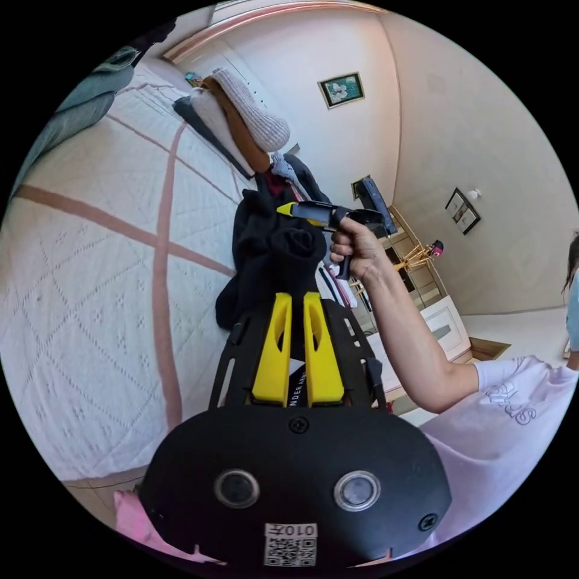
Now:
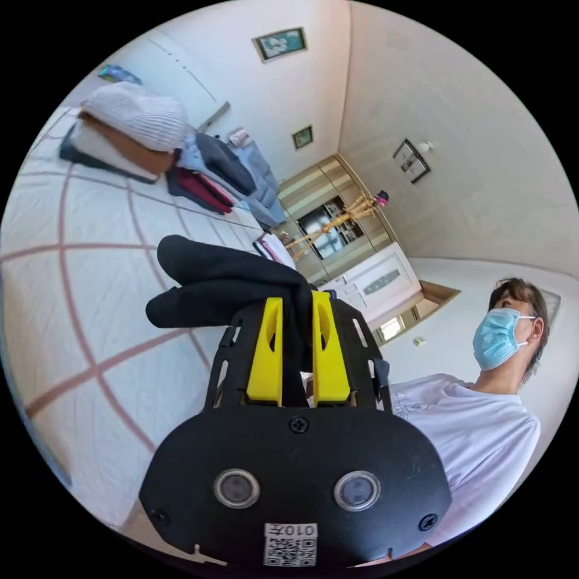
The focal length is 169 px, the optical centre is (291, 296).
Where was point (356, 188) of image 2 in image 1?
[409, 241]
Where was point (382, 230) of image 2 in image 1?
[433, 286]
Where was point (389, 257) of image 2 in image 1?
[441, 311]
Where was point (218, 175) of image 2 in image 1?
[306, 190]
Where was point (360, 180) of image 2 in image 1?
[413, 232]
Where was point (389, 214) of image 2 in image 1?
[440, 269]
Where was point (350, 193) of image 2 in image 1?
[403, 245]
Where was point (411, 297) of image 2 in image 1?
[461, 354]
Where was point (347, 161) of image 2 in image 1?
[401, 214]
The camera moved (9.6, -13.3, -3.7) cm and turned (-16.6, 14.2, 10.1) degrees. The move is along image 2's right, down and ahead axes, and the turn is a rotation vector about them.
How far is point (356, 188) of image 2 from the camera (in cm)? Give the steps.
In image 1: (409, 241)
Lens distortion: too large to triangulate
Depth ≈ 339.3 cm
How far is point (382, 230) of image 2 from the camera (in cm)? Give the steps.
In image 1: (433, 286)
Lens distortion: too large to triangulate
Depth ≈ 345.8 cm
